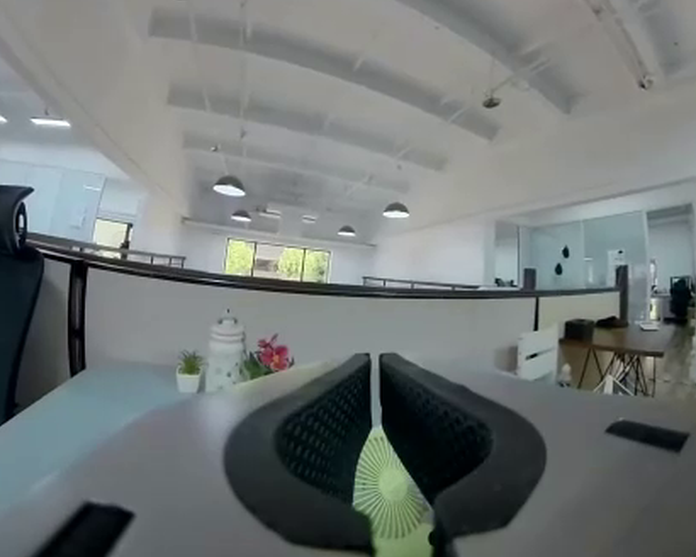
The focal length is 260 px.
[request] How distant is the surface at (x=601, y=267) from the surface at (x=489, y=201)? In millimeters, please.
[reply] 2492 mm
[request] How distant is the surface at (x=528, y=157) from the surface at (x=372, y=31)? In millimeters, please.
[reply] 3023 mm
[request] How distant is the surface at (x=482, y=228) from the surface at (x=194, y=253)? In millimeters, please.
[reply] 6295 mm
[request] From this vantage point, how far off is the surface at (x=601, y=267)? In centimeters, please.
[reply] 341.3 cm
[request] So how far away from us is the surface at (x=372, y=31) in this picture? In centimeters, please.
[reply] 201.9 cm
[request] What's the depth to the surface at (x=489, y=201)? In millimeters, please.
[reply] 3953 mm
